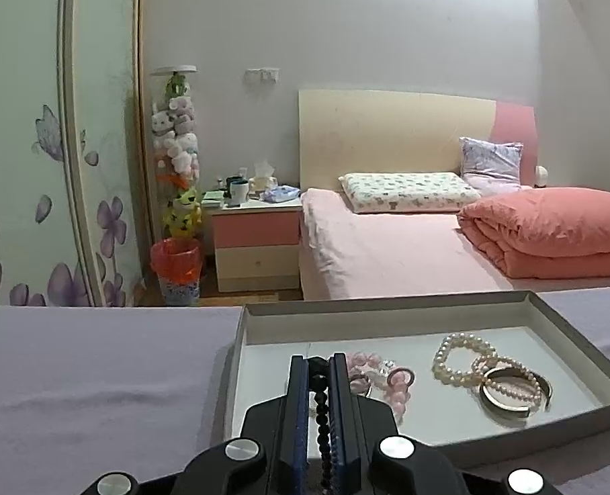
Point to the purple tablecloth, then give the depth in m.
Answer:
(84,399), 0.309 m

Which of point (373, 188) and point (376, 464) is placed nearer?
point (376, 464)

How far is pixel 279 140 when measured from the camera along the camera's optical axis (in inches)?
88.24

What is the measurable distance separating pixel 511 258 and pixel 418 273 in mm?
329

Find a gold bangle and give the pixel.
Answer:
(511, 399)

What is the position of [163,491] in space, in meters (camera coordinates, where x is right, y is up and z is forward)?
(-0.029, -0.049, 0.070)

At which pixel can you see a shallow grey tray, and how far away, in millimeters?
[577,342], 334 millimeters

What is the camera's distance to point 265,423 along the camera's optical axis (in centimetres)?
9.1

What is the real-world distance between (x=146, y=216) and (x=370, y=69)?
149.0 centimetres

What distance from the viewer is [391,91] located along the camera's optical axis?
2176 mm

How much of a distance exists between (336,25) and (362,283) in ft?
5.13

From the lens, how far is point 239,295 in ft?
6.90

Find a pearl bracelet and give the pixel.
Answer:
(461, 358)

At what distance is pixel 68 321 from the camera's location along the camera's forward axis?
0.43 metres

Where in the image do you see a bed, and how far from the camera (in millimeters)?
(387, 244), 1526 millimeters

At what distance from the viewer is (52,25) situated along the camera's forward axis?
1.10 meters

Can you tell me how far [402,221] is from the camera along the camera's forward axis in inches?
70.60

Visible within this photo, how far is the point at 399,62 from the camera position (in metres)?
2.14

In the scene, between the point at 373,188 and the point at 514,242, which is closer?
the point at 514,242

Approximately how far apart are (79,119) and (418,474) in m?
1.65

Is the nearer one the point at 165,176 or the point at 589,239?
the point at 589,239

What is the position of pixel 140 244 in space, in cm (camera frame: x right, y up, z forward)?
(-90.1, 2.0, 214.2)

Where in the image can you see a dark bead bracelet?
(323, 446)
